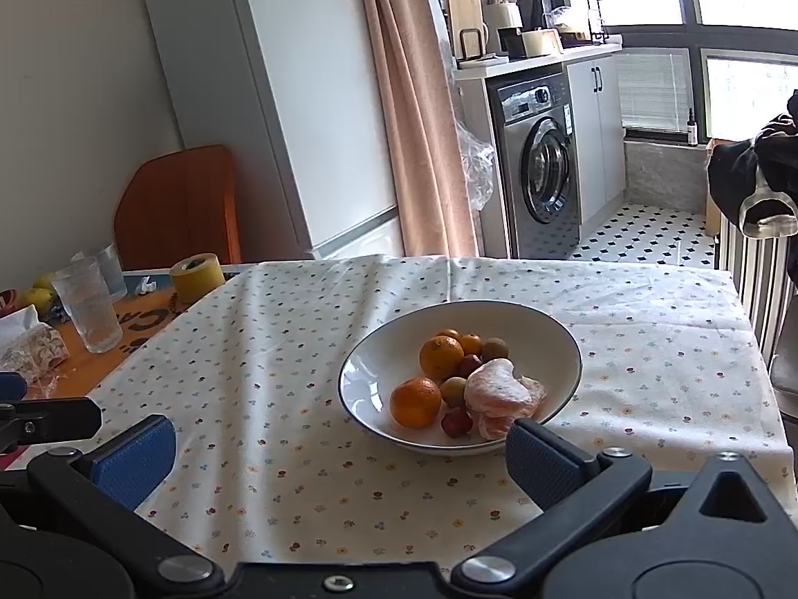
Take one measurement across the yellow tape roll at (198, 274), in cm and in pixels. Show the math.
Real span ~ 7.9 cm
Edges: (174, 287), (220, 266)
Span in pixels = sqrt((220 - 174)**2 + (287 - 266)**2) = 51 px
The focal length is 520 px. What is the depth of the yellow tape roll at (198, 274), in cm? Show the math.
Distance = focal length * real span / span in pixels = 520 * 7.9 / 51 = 80.5 cm
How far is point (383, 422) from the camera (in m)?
0.418
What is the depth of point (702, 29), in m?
1.863
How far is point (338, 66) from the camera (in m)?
1.244
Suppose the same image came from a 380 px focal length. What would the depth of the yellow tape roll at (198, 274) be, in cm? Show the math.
Distance = focal length * real span / span in pixels = 380 * 7.9 / 51 = 58.9 cm
